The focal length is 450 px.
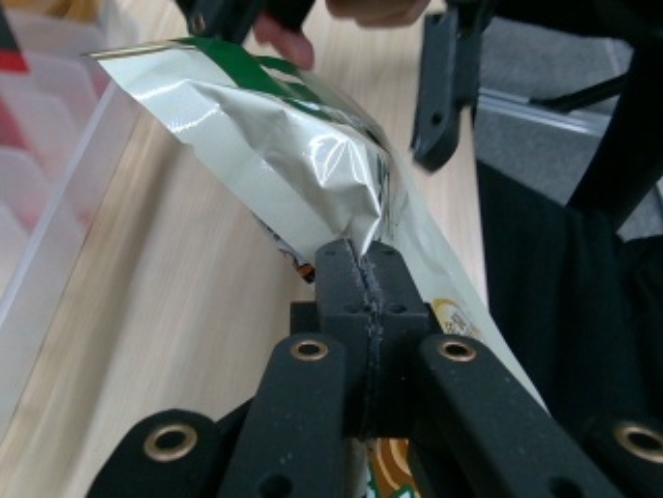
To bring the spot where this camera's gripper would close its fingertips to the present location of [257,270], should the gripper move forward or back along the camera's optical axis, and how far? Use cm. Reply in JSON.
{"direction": "forward", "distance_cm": 10.5}

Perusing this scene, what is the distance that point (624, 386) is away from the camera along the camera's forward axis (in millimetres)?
261

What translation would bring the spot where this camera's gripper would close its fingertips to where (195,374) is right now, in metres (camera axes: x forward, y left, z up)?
(0.074, 0.063, -0.045)

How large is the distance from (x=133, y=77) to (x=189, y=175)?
160 millimetres

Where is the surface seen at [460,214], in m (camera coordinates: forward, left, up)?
(0.260, -0.074, 0.020)

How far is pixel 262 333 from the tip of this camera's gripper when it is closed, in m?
0.10

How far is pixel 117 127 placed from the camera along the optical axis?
219 mm

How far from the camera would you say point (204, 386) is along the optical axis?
18.6 cm

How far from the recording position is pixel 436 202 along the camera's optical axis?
0.859 feet

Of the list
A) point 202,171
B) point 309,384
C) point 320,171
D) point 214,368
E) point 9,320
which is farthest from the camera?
point 202,171

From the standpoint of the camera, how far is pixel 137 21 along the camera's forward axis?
306mm

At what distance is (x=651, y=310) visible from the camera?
0.30 metres

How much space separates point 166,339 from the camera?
0.19 m

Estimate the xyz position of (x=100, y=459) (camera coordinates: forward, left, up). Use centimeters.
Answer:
(16.5, 8.7, -7.9)

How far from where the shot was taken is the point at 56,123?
0.683 feet

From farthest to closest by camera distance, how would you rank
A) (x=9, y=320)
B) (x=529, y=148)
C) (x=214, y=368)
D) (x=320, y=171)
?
(x=529, y=148) → (x=214, y=368) → (x=9, y=320) → (x=320, y=171)

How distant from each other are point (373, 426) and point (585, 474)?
0.126 feet

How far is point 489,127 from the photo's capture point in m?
1.27

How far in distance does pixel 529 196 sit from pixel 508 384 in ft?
1.11

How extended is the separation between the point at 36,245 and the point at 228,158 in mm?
104

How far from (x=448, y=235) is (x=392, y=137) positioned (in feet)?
0.25

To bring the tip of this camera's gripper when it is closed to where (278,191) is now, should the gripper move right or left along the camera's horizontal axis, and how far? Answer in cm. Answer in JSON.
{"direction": "left", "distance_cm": 1.7}

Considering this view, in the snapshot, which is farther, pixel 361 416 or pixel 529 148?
pixel 529 148

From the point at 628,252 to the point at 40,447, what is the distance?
0.39 meters

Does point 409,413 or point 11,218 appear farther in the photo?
point 11,218

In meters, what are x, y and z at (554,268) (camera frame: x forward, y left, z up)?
(0.324, -0.158, -0.014)

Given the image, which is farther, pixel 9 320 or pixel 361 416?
pixel 9 320
